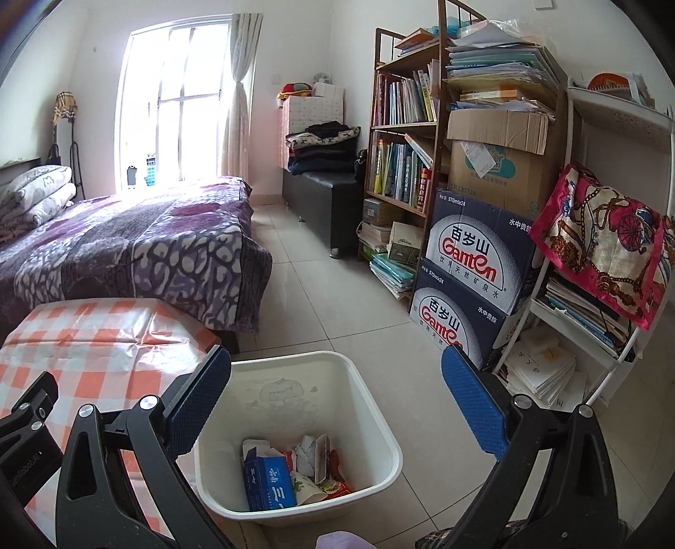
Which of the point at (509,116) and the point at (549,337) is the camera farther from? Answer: The point at (549,337)
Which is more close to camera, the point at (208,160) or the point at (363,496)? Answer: The point at (363,496)
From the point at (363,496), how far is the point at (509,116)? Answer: 714 millimetres
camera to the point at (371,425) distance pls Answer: 292 millimetres
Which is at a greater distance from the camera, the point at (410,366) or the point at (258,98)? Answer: The point at (258,98)
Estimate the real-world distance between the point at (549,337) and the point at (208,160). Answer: 2830 millimetres
